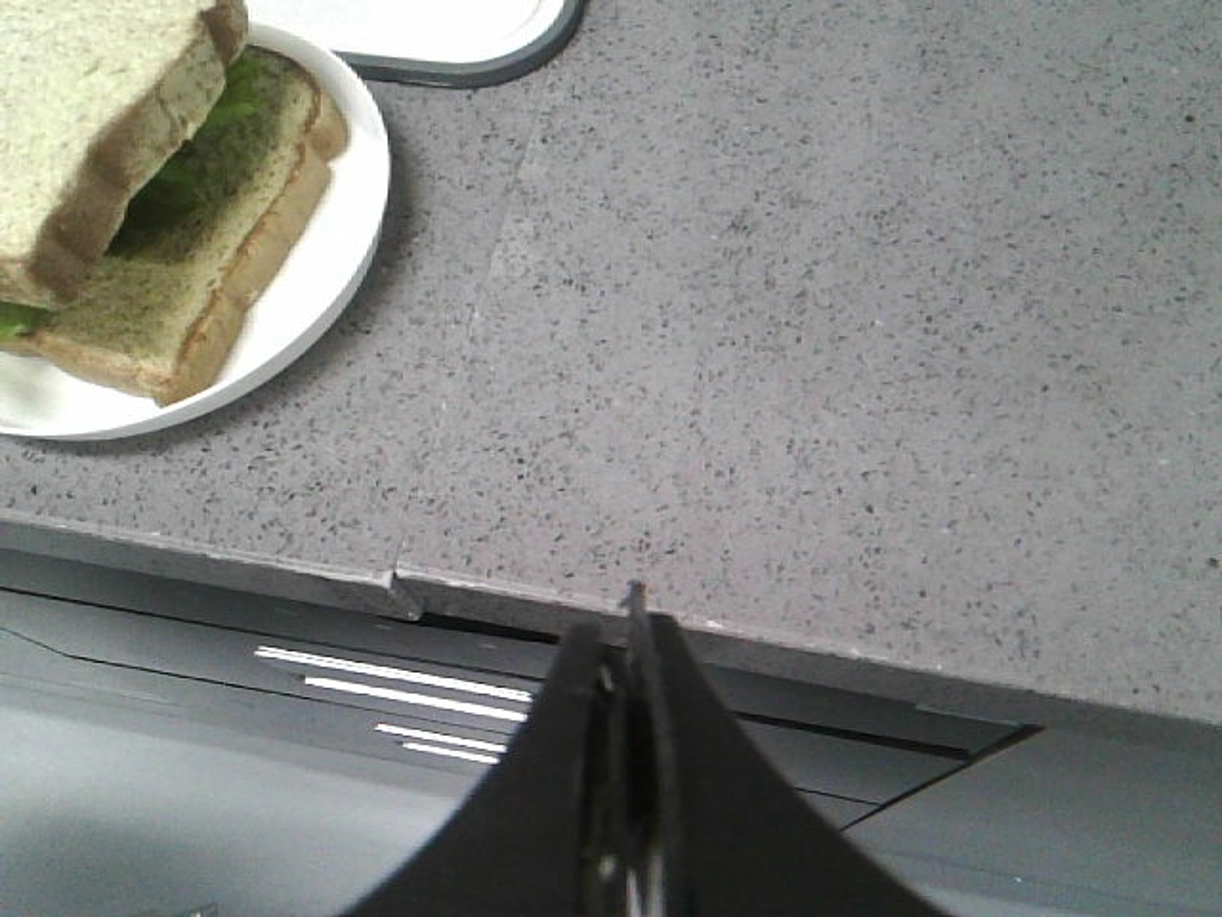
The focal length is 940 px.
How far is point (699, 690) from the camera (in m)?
0.09
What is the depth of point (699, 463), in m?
0.29
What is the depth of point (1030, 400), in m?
0.29
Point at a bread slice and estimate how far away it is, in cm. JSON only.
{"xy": [155, 319], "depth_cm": 30.0}
